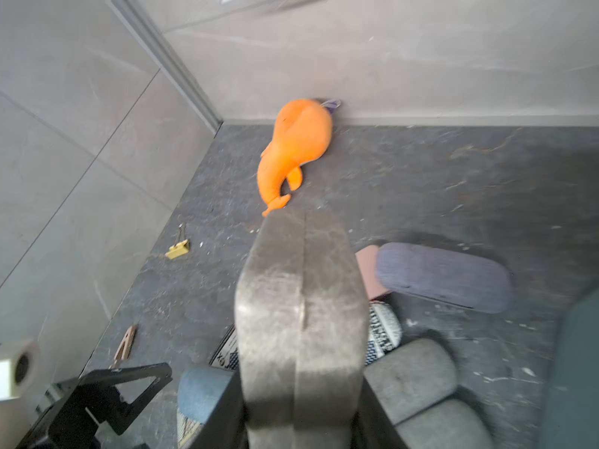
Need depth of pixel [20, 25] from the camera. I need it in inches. About 16.9 inches from the camera.
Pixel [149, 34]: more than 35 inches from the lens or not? No.
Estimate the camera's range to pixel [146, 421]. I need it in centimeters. 43.2 centimeters, roughly.
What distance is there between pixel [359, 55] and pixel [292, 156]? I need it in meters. Best guess: 0.202 meters.
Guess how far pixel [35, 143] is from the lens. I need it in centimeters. About 46.8 centimeters from the camera.
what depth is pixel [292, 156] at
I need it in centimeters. Looks like 49.5 centimeters.
